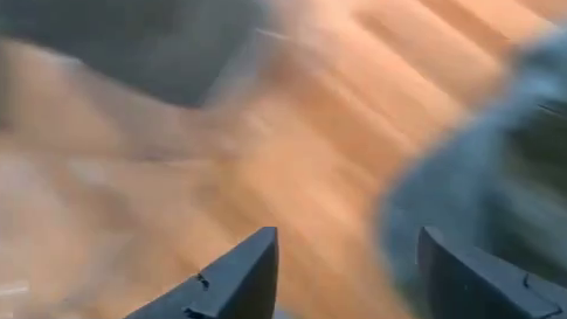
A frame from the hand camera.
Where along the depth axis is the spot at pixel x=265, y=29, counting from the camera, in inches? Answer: ~13.9 in
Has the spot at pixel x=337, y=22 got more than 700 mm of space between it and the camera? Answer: nope
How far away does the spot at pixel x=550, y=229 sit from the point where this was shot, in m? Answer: ~0.212 m
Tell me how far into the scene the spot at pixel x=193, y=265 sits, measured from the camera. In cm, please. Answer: ~35.9 cm
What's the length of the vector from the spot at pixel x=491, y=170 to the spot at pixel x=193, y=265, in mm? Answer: ~270 mm
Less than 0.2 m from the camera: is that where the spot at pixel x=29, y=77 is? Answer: nope
